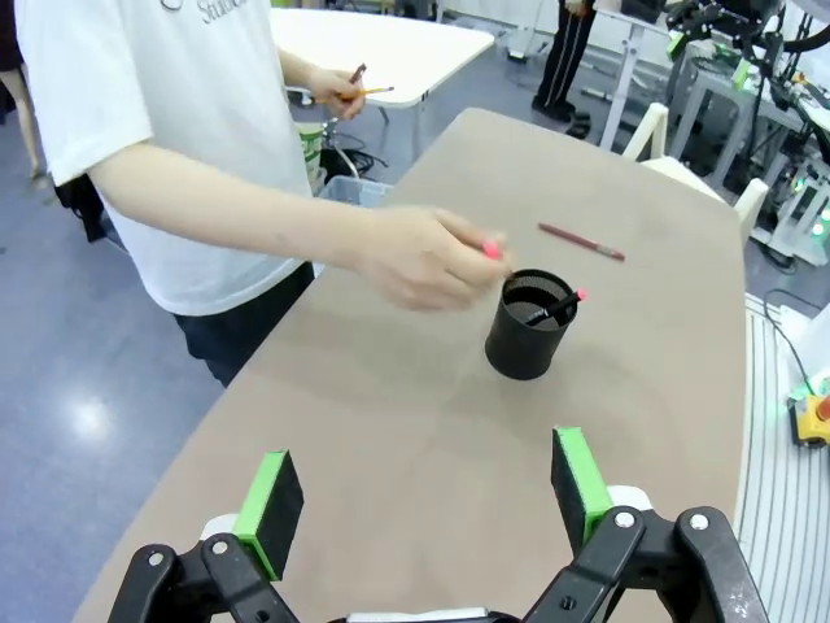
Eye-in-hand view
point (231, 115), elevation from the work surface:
8 in.
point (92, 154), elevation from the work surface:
10 in.
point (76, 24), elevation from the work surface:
15 in.
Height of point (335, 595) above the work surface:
0 in.
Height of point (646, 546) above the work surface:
14 in.
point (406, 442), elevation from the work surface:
0 in.
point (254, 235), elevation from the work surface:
7 in.
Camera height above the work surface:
18 in.
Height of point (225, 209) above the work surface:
8 in.
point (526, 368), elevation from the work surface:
1 in.
